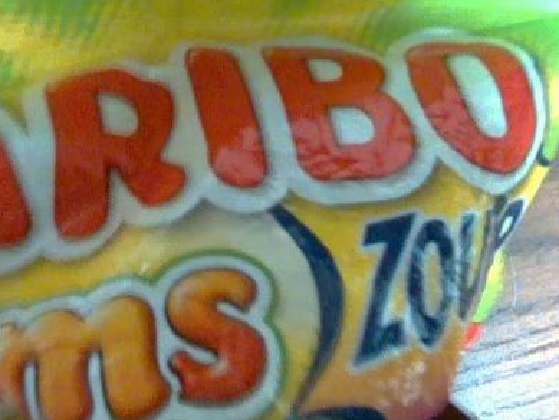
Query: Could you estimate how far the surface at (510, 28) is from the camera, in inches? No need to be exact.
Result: Around 3 inches.
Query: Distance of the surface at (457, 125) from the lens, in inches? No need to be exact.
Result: Around 3 inches.
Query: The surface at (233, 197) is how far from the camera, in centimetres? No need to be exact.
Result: Around 6 centimetres.
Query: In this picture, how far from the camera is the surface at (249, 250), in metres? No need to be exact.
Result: Around 0.06 metres.
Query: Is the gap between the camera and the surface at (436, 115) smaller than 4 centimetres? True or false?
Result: False.
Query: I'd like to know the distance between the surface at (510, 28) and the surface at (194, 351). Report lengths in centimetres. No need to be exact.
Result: Around 8 centimetres.
